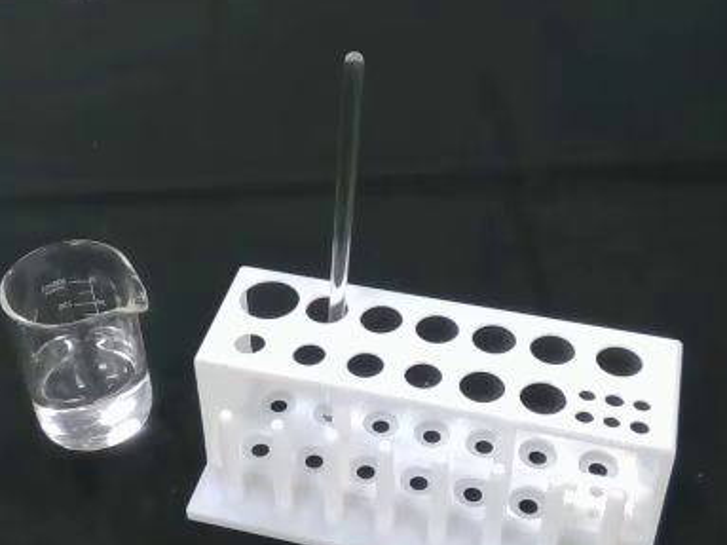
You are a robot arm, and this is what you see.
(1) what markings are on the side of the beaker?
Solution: white measuring lines and numbers
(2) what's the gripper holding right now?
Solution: no gripper is visible in the photo, so nothing can be seen being held.
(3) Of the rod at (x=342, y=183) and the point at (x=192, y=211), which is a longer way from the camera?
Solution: That would be the point at (x=192, y=211).
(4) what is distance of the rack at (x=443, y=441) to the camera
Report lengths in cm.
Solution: The camera is 56.1 centimeters from the rack at (x=443, y=441).
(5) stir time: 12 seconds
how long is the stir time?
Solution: the stir time is 12 seconds.
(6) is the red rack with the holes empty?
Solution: the rack is actually white, not red, and it has a clear rod standing in it.
